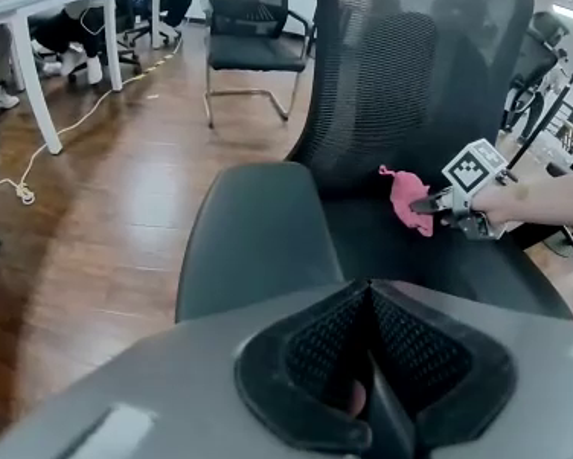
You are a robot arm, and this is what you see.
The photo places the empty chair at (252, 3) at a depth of 0.954m.
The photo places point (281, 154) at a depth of 1.191m.
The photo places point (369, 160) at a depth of 0.359m.
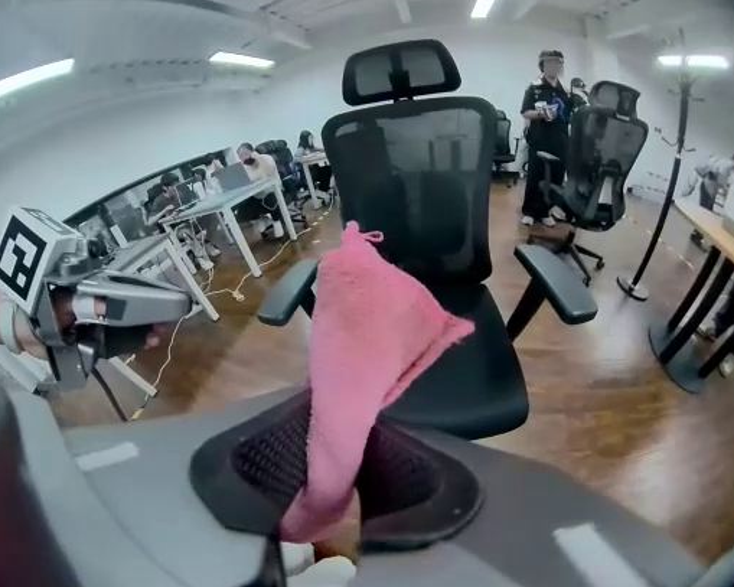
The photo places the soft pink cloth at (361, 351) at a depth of 0.082m.
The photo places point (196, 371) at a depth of 1.099m.
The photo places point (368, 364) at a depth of 0.081m.
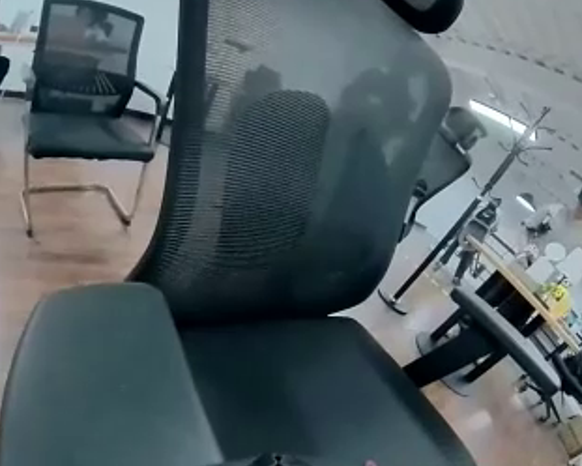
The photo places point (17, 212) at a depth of 1.017m.
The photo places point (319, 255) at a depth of 0.448m.
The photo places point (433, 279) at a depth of 2.987m.
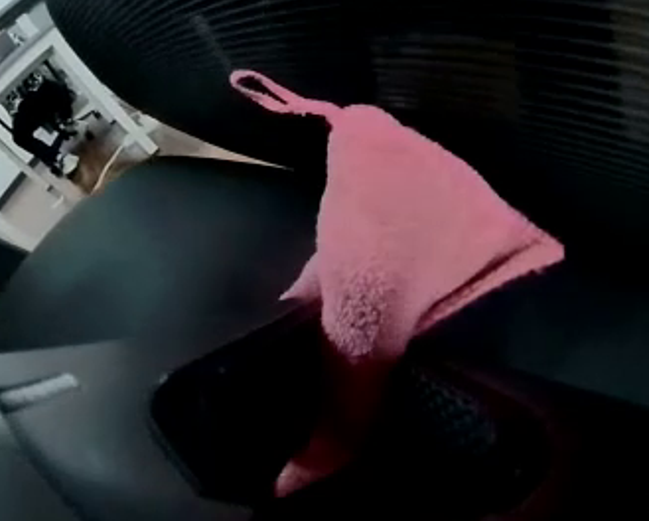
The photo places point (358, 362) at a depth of 0.102m.
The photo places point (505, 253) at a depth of 0.099m.
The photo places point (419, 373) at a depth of 0.090m.
